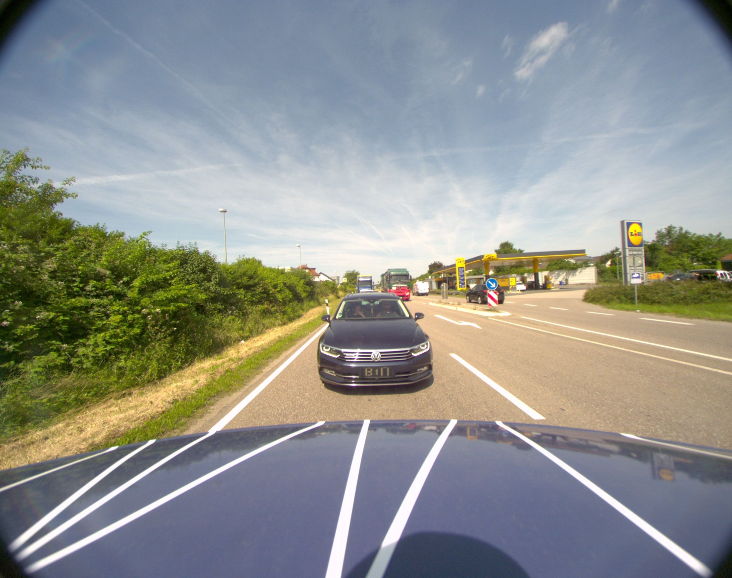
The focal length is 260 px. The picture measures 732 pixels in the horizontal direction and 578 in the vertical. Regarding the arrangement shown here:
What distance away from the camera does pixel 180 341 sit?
7.42 metres

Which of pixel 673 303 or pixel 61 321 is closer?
pixel 61 321

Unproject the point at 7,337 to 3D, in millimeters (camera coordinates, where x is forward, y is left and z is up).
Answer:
(4712, 6603, -846)

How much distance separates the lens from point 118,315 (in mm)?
6034

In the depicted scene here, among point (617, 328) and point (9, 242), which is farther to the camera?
point (617, 328)

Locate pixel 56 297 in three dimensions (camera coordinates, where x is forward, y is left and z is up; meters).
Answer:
(5.59, 6.77, -0.13)

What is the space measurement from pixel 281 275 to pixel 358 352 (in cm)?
1758

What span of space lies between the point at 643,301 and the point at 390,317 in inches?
688

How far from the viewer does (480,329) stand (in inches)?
380

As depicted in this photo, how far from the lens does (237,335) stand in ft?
33.0

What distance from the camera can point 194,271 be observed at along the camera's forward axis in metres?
10.3

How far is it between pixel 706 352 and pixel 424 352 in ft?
23.4

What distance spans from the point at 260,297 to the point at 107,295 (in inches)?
326

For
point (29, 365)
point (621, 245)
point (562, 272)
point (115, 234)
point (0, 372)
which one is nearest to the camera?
point (0, 372)

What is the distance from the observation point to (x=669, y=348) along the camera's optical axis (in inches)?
244

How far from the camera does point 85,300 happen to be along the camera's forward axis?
241 inches

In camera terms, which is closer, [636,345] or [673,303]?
[636,345]

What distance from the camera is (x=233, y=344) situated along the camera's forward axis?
31.3ft

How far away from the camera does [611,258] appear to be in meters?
58.0

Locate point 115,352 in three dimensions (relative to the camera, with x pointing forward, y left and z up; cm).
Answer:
(588, 576, -139)

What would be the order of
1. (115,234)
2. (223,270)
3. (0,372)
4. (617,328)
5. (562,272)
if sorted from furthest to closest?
(562,272) > (223,270) > (617,328) > (115,234) > (0,372)

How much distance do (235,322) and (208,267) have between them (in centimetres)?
250

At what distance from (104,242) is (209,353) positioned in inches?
185
